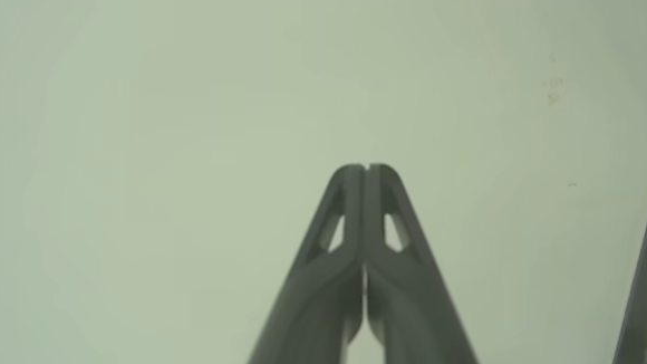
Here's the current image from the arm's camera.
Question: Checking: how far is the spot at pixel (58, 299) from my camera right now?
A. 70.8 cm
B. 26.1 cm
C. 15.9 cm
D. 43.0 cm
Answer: A. 70.8 cm

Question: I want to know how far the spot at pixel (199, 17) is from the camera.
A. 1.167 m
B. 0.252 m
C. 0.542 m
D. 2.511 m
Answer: C. 0.542 m

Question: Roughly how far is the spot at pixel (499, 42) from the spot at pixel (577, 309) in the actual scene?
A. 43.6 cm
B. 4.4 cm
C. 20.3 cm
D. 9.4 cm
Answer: A. 43.6 cm

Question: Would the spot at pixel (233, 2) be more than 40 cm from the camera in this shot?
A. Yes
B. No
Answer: A. Yes

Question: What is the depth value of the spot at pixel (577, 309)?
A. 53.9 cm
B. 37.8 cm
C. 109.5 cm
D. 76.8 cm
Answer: D. 76.8 cm

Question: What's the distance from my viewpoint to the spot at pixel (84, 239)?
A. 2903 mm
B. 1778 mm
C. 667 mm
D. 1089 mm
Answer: C. 667 mm

